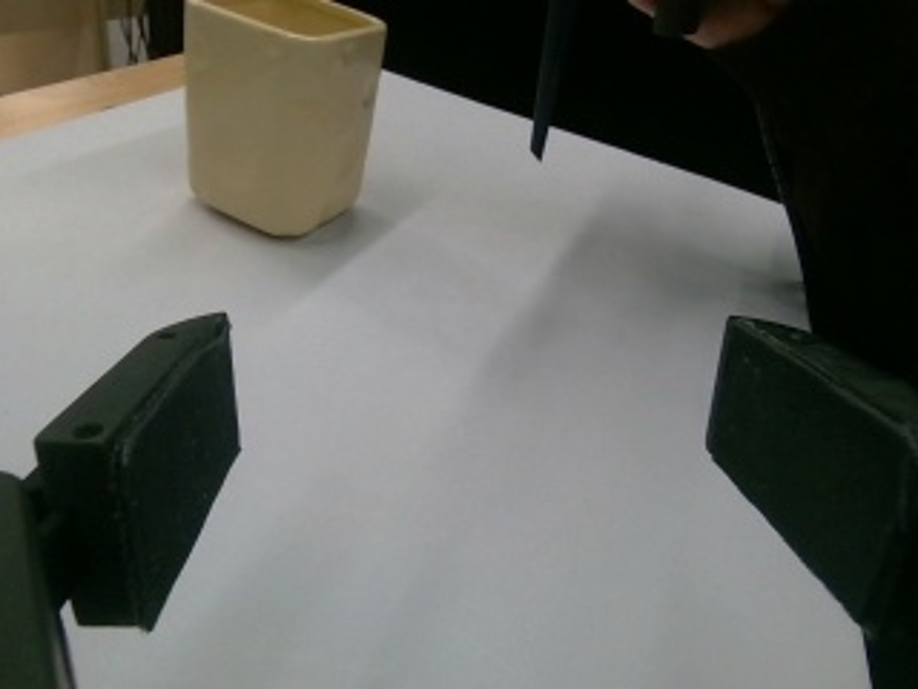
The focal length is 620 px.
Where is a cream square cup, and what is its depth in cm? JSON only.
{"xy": [285, 55], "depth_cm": 28.8}
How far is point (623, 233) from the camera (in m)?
0.443
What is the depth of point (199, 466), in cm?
8.6
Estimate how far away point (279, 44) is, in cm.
28.6
